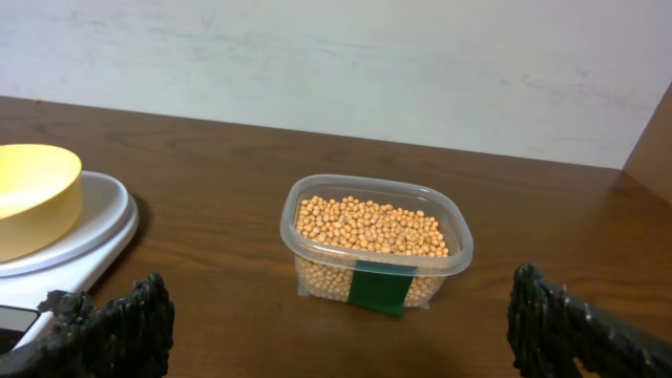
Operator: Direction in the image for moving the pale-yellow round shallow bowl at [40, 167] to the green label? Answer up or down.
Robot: Down
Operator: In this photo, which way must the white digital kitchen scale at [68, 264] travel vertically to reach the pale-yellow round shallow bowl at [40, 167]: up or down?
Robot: Up
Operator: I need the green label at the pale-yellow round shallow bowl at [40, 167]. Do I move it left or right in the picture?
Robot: Left
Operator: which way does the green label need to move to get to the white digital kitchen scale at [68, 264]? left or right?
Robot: Left
